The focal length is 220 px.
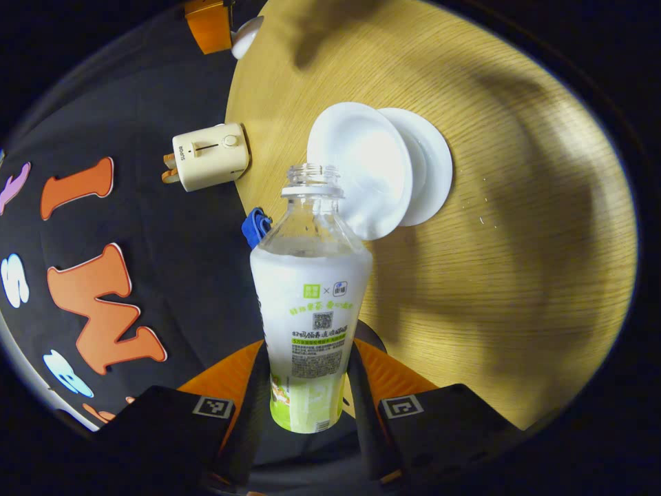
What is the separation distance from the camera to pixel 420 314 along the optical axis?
19.4 centimetres

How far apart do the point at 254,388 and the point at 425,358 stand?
0.670 feet

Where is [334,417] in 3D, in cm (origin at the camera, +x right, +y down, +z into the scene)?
(0.8, 13.7, 11.3)

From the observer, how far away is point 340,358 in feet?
0.336

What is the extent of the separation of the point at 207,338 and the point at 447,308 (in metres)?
0.532

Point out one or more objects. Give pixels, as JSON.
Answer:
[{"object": "white teacup", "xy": [365, 165]}, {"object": "wood table", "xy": [520, 275]}, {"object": "water bottle", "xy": [310, 310]}]

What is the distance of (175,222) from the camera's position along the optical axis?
1.548 ft

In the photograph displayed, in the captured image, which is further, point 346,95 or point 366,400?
point 346,95

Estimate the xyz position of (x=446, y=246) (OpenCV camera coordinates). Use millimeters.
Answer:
(89, -2, 152)

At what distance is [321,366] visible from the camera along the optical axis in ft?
0.313

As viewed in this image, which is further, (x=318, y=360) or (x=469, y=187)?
(x=469, y=187)

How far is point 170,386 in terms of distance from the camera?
350 mm

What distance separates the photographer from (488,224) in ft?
0.385

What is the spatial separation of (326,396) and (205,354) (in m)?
0.497

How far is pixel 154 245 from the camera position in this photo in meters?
0.427

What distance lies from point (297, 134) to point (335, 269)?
239mm

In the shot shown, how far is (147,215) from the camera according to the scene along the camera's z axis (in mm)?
431

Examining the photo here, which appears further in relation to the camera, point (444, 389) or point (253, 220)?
point (253, 220)
